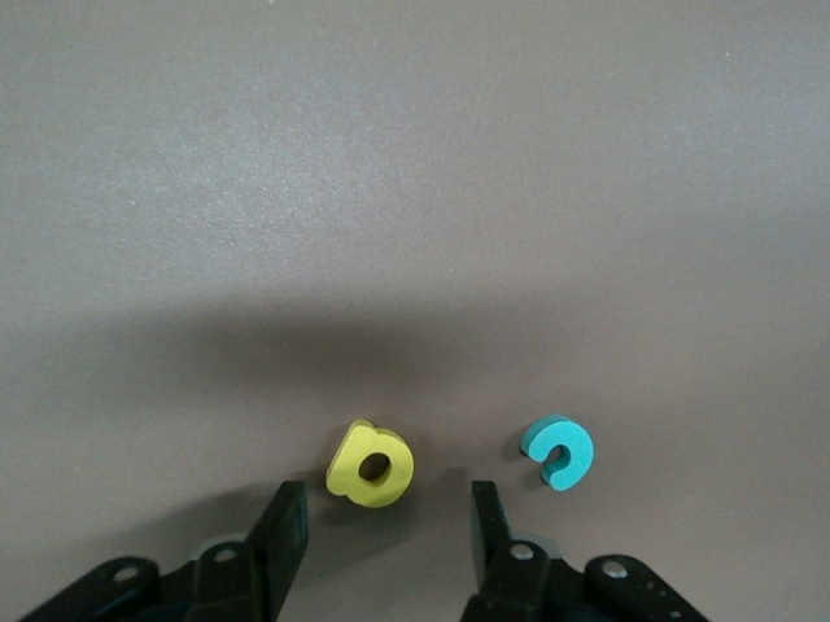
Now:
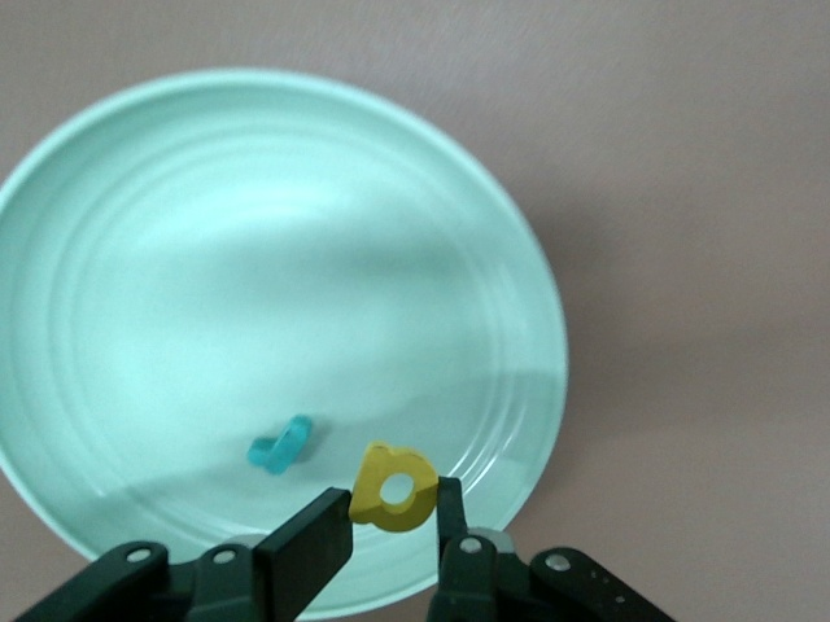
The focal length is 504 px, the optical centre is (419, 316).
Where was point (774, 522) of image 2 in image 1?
out of view
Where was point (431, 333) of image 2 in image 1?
out of view
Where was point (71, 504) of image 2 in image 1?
out of view
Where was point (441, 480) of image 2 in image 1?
on the gripper
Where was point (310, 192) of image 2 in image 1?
out of view
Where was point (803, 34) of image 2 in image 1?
[41, 421]
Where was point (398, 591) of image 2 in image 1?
out of view
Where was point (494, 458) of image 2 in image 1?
out of view
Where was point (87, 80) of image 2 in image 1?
out of view
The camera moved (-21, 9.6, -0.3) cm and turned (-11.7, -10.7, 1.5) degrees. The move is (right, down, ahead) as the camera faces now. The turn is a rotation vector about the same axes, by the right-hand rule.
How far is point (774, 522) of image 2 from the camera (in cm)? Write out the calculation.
In image 1: out of view, so can't triangulate
Estimated depth ≈ 22.8 cm
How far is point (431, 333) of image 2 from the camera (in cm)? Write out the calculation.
In image 1: out of view, so can't triangulate
Estimated depth ≈ 18.6 cm
